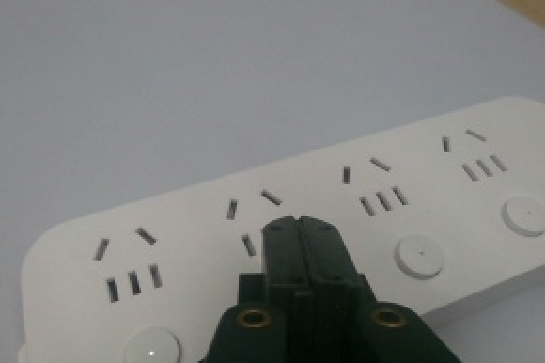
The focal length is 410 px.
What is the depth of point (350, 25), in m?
0.24
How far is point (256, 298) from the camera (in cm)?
8.4
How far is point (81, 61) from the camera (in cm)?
21.6
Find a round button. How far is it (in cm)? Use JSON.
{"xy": [153, 348], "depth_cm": 10.9}
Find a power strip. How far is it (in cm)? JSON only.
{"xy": [470, 200], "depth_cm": 13.9}
